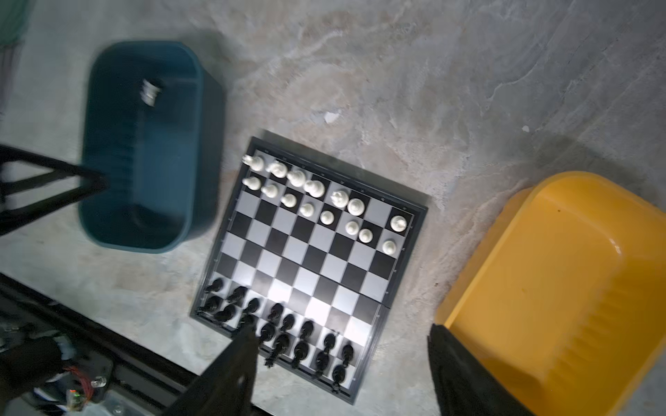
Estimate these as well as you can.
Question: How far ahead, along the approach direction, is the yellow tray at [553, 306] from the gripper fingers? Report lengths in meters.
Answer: 0.135 meters in the pointing direction.

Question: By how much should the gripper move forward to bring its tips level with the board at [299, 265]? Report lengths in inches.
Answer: 7.0 inches.

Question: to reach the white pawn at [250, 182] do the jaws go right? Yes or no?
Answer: no

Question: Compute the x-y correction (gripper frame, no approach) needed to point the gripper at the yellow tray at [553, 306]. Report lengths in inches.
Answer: The sideways and vertical offset from the gripper's axis to the yellow tray at [553, 306] is 10.0 inches to the right and 5.6 inches down.

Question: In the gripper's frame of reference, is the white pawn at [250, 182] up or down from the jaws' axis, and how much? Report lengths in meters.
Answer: The TCP, moving up or down in the gripper's own frame to center on the white pawn at [250, 182], needs to go 0.025 meters down.

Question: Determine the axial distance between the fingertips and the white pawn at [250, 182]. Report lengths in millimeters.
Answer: Close to 222 millimeters.

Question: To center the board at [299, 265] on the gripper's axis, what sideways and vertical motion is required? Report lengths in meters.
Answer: In the gripper's own frame, pointing the fingers straight at the board at [299, 265] calls for a shift of 0.053 meters to the left and 0.115 meters down.

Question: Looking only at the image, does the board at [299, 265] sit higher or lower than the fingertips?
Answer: In the image, the board at [299, 265] appears higher than the fingertips.

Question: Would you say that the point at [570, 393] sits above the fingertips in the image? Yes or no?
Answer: No.

